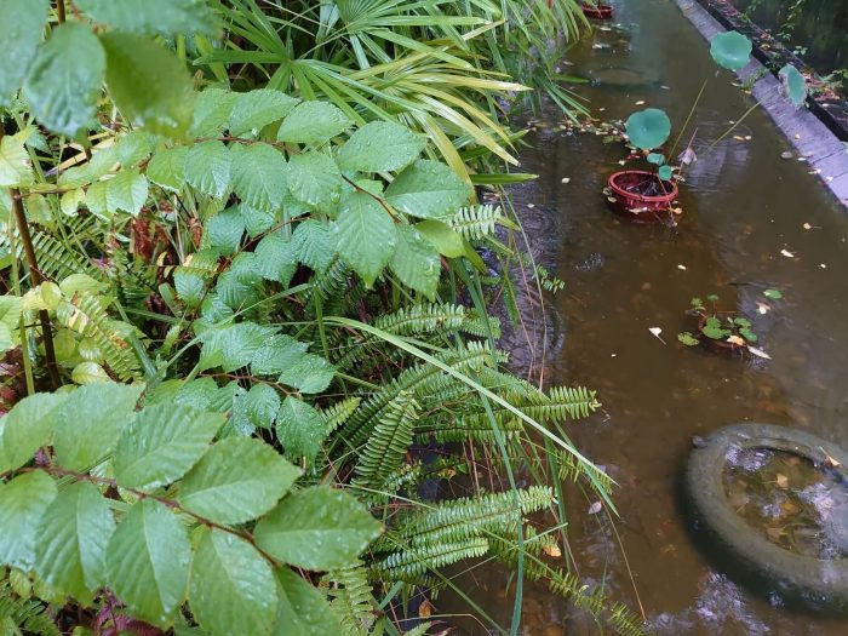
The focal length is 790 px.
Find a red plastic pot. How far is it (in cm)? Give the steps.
Pixel: (640, 200)
Opposite edges: (608, 184), (670, 204)
Span in the image = √((670 - 608)² + (204 - 184)²) = 65 px
True span ≈ 25.3 cm
Distance from the camera = focal length × true span / span in the image = 790 × 25.3 / 65 = 307.5 cm
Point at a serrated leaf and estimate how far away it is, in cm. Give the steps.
Pixel: (318, 530)
Opposite edges: (253, 534), (379, 525)
Span in the image = √((379 - 253)² + (534 - 525)²) = 126 px
True span ≈ 10.6 cm
Distance from the camera = focal length × true span / span in the image = 790 × 10.6 / 126 = 66.5 cm
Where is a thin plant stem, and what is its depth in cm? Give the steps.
Pixel: (36, 280)
Opposite edges: (15, 188), (56, 389)
Span in the image = √((56 - 15)² + (389 - 188)²) = 205 px
True span ≈ 24.5 cm
Distance from the camera = focal length × true span / span in the image = 790 × 24.5 / 205 = 94.4 cm
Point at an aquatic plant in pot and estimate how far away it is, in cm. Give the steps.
Pixel: (658, 131)
Opposite edges: (614, 204), (786, 66)
Span in the image = √((786 - 614)² + (204 - 66)²) = 221 px
True span ≈ 88.2 cm
Distance from the camera = focal length × true span / span in the image = 790 × 88.2 / 221 = 315.3 cm
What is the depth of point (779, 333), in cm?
243.9
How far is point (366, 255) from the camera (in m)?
0.815
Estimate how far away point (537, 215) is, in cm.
306.5
